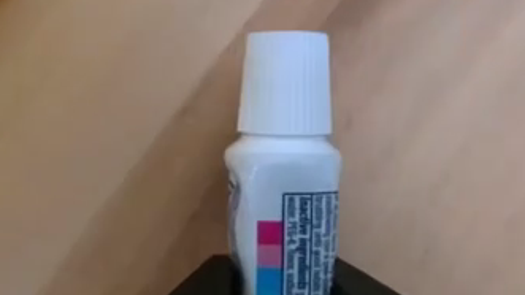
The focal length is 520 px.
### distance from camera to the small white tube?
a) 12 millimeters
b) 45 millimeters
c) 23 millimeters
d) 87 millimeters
d

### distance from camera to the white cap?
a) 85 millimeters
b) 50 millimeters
a

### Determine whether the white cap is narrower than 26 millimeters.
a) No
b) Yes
b

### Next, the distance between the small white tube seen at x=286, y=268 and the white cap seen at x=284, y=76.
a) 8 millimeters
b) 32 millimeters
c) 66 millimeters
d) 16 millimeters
b

